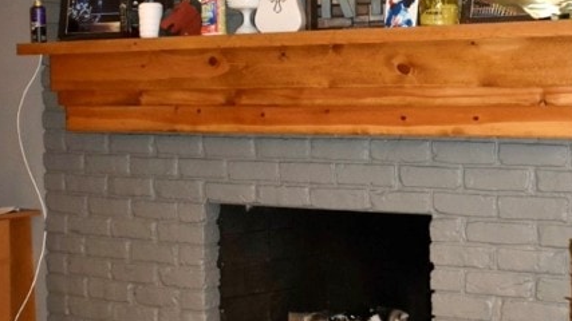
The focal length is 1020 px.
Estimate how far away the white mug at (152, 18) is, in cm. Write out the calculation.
Opposite edges: (150, 1), (150, 38)
Real span ≈ 12.2 cm
Span in pixels = 38 - 1 = 37 px
Depth = focal length * real span / span in pixels = 1020 * 12.2 / 37 = 336.3 cm
